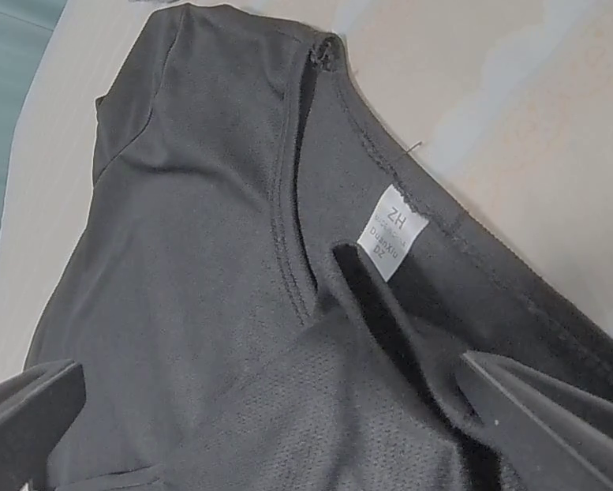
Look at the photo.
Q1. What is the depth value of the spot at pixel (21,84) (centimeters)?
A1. About 145.0 centimeters

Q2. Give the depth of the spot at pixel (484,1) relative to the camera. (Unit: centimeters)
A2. About 11.6 centimeters

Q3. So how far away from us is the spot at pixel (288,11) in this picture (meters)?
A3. About 0.188 meters

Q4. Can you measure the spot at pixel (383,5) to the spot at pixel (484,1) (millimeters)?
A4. About 44 millimeters

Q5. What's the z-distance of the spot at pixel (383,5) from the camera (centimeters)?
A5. About 14.5 centimeters

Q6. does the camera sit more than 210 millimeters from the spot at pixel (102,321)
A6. Yes

